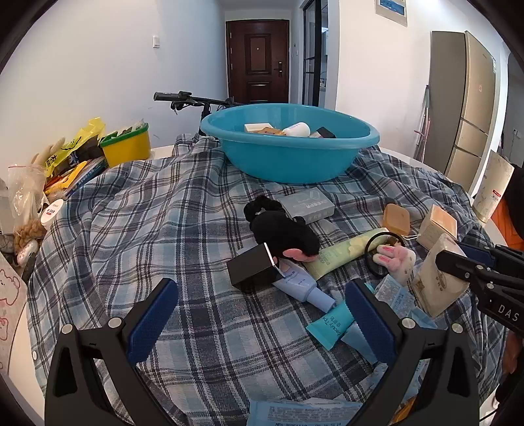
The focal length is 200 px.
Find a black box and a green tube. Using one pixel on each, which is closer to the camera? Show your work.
Black box: pixel (253, 269), depth ≈ 16.3 cm
Green tube: pixel (331, 258), depth ≈ 19.6 cm
Compare the depths: 16.3 < 19.6
Closer to the camera: black box
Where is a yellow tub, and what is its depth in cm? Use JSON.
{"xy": [130, 147], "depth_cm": 40.0}
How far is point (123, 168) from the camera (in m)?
0.336
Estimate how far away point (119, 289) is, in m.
0.153
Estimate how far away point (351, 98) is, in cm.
126.4
